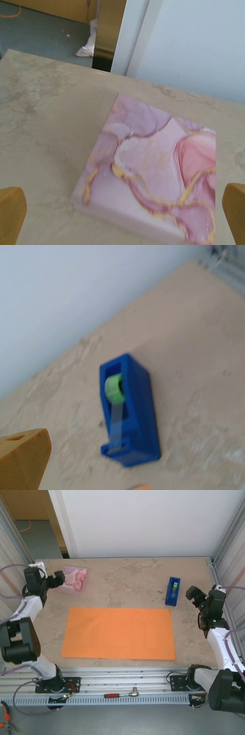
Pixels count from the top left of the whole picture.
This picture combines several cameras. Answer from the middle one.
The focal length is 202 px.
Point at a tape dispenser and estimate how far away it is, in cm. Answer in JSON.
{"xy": [130, 410], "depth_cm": 26.9}
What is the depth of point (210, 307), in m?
0.37
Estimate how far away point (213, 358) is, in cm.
31.3
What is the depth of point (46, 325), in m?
0.53
